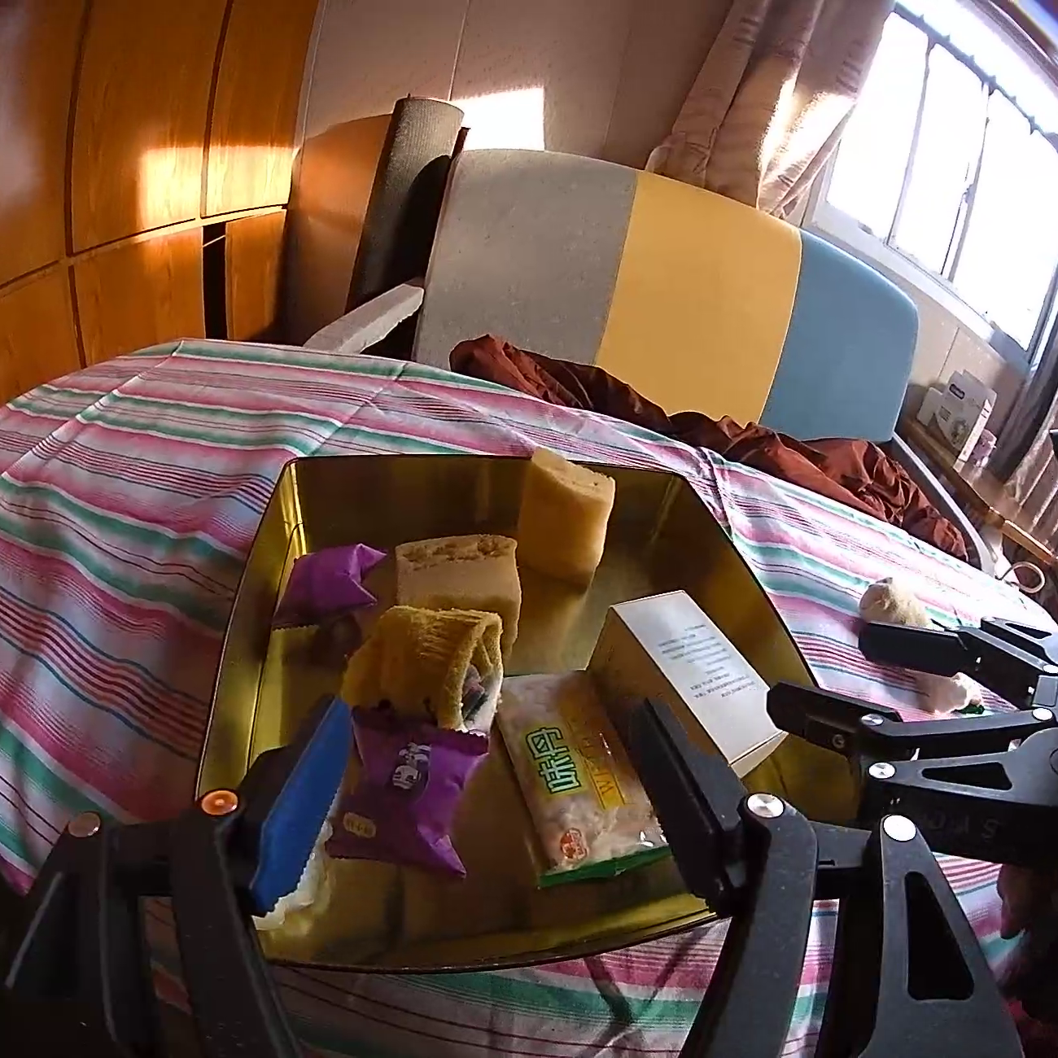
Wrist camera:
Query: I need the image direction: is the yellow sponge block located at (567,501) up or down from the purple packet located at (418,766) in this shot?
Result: up
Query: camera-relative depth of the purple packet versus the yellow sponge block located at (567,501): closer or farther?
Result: closer
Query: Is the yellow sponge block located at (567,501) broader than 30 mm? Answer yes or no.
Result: yes
